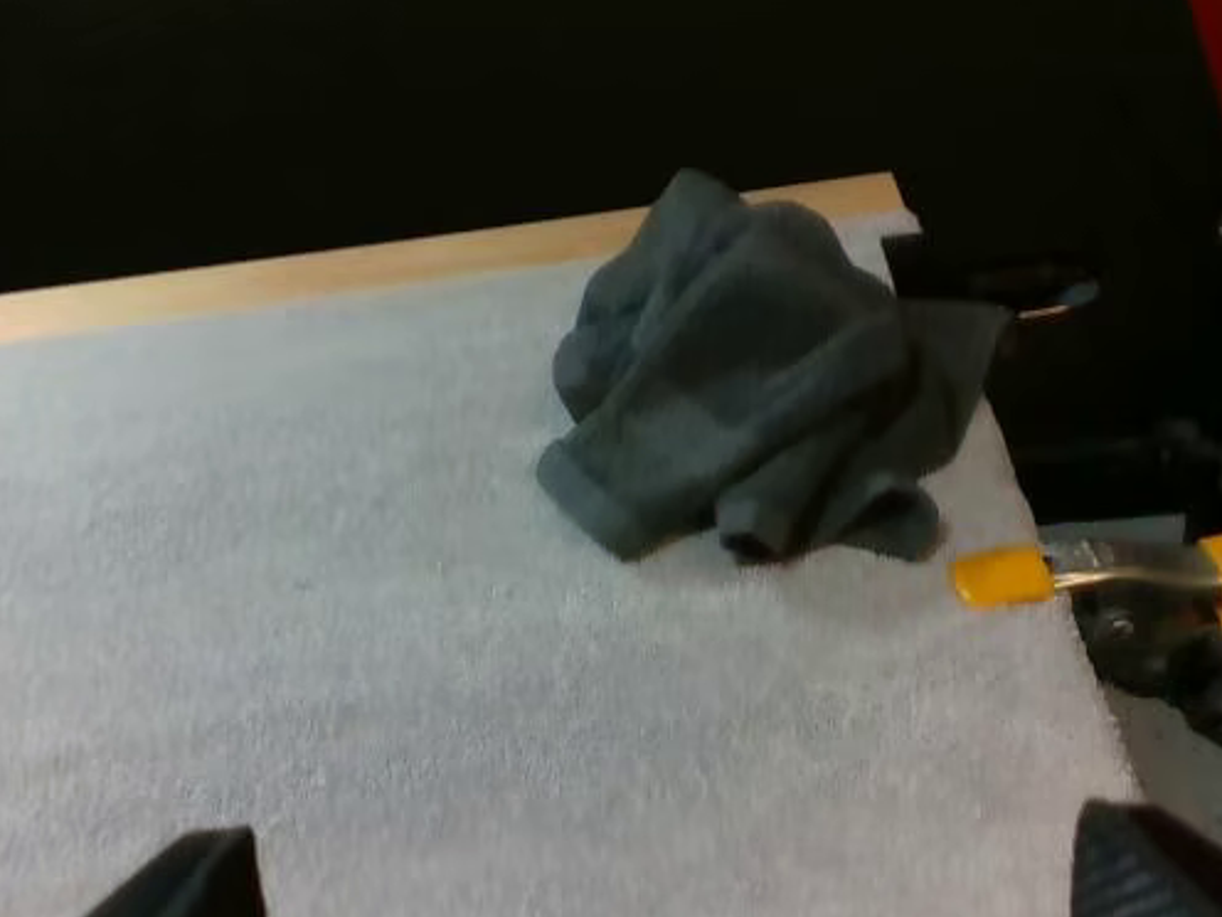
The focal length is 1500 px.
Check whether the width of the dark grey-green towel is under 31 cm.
yes
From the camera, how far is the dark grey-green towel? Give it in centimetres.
60.9 cm
